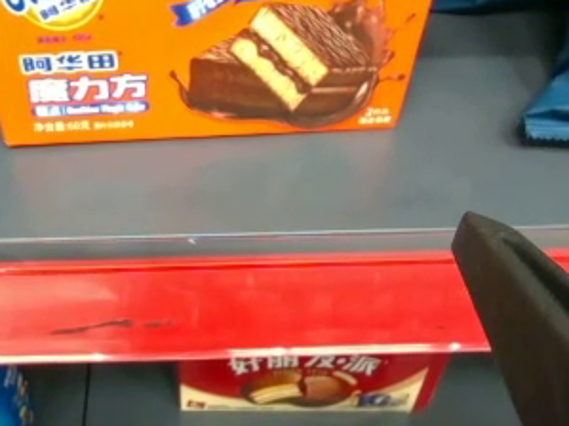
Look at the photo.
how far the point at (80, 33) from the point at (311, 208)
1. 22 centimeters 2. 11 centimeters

2

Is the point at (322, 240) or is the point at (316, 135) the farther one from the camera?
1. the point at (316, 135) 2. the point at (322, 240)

1

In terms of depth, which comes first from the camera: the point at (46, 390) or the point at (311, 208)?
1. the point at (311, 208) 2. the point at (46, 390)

1

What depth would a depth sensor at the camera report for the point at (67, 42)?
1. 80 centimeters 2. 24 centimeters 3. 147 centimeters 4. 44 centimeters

2

